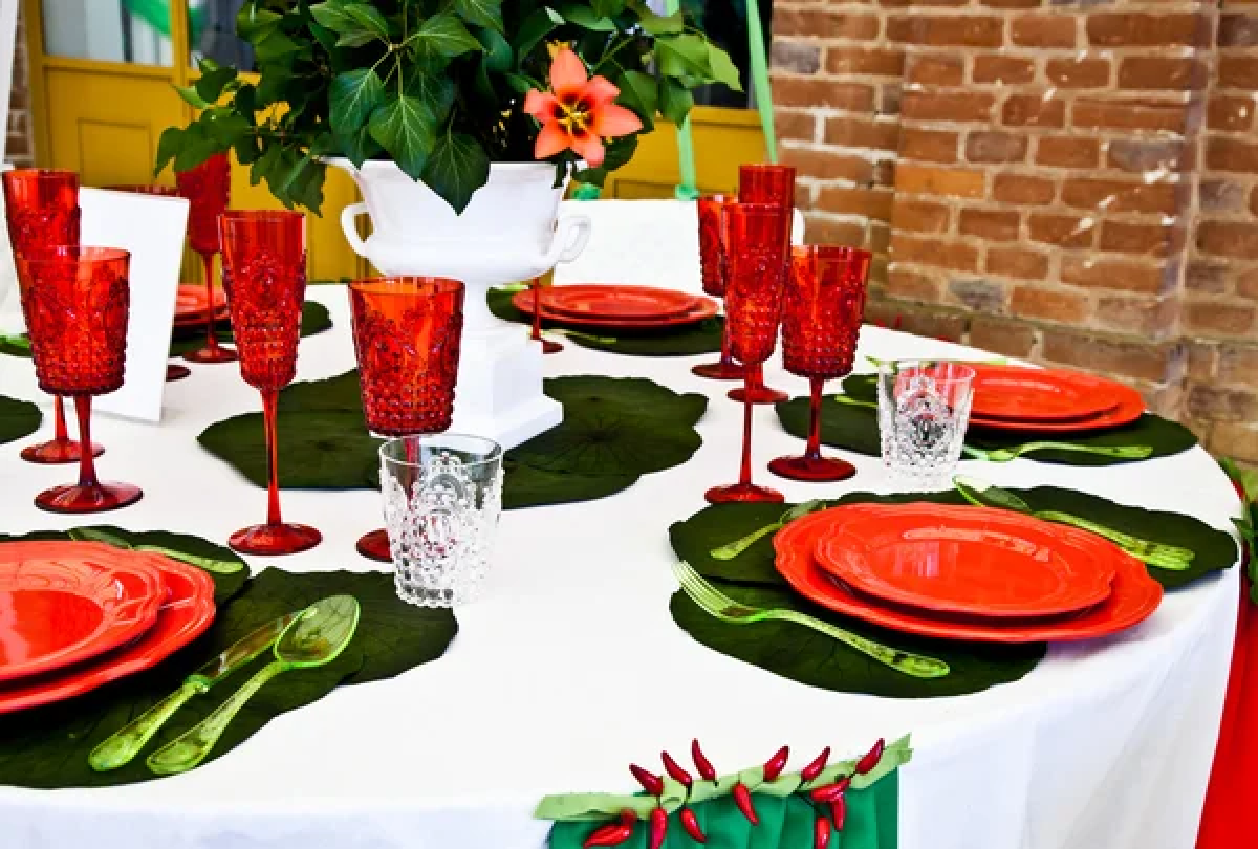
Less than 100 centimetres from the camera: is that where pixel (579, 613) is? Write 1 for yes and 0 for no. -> 0
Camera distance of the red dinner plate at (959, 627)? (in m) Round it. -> 1.38 metres, roughly.
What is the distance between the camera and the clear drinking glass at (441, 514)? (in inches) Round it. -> Close to 56 inches.
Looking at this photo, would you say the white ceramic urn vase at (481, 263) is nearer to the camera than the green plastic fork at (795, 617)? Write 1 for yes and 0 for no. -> 0
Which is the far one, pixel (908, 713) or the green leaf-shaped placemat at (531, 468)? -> The green leaf-shaped placemat at (531, 468) is deeper.
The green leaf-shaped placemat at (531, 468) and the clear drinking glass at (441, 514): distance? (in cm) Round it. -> The distance is about 33 centimetres.
